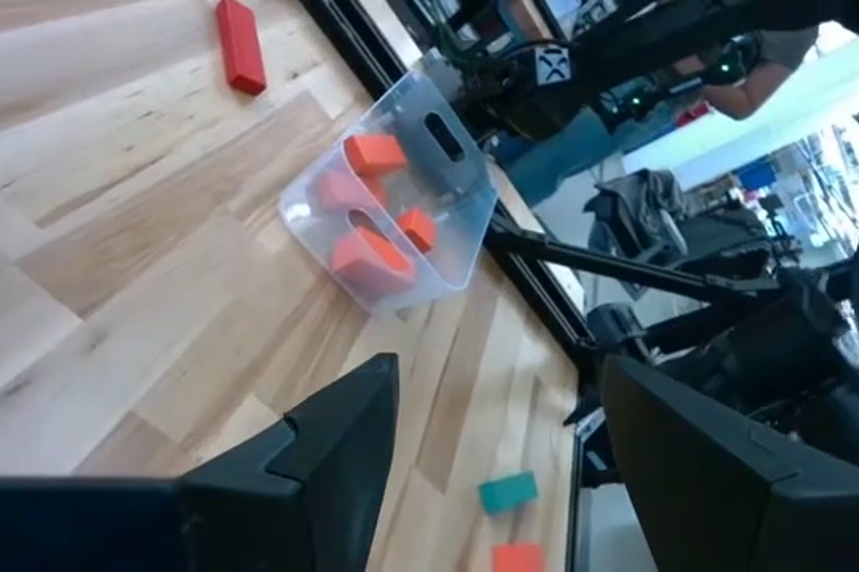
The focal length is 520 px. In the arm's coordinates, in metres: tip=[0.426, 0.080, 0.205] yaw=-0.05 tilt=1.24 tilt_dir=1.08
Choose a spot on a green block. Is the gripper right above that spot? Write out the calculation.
Green block: pixel (508, 491)
Where the gripper would land: (87, 539)
Gap right in the image ~ 0.302 m
Gap up in the image ~ 0.091 m
Image right, in the arm's axes = (cos(yaw), sin(yaw)) = (cos(-0.05), sin(-0.05)) = (0.999, -0.050)
Image up, in the arm's axes = (-sin(yaw), cos(yaw)) = (0.050, 0.999)
Move = gap right * image right + gap up * image up = 0.302 * (0.999, -0.050) + 0.091 * (0.050, 0.999) = (0.306, 0.076) m
Target = tip + move = (0.426, 0.080) + (0.306, 0.076) = (0.732, 0.156) m
Length of the move = sqrt(0.306**2 + 0.076**2) = 0.315 m
Lined up (within 0.02 m)? 0.315 >= 0.02, so no
